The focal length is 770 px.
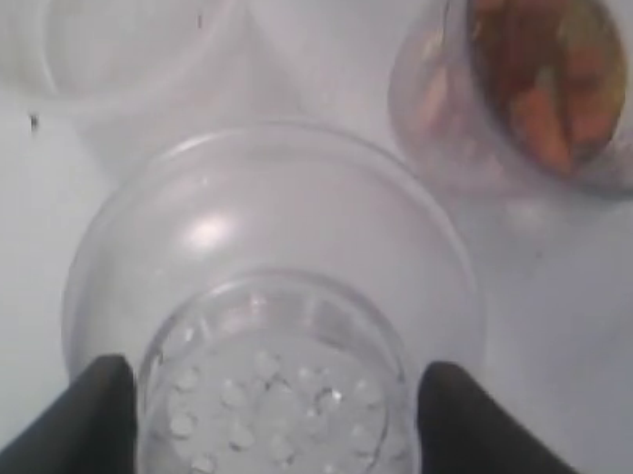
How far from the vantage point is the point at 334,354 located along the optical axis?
120 mm

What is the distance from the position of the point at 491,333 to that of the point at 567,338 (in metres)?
0.03

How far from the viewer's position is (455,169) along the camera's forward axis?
1.079 ft

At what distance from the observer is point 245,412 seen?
121 millimetres

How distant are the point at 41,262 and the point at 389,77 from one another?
17.3cm

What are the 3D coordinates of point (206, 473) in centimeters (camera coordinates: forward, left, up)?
(12.3, 1.8, -3.8)

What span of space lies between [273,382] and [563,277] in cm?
25.7

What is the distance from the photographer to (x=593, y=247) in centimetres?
35.0

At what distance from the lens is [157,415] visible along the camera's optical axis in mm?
119

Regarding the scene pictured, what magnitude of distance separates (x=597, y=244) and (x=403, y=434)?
0.26 metres

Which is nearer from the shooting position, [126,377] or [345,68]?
[126,377]

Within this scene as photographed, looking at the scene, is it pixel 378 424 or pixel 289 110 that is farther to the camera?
pixel 289 110

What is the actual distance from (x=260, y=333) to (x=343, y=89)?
0.782ft

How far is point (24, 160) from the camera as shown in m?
0.33

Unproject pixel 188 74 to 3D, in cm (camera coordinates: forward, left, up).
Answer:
(33.6, 5.6, 7.2)

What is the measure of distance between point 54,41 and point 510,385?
0.825 feet

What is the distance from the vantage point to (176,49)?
0.34 m

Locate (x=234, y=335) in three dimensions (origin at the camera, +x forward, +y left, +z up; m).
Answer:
(0.118, 0.013, -0.015)

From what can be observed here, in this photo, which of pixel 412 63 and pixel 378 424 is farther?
pixel 412 63

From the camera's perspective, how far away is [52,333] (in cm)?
33.3

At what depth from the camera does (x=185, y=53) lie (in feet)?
1.10
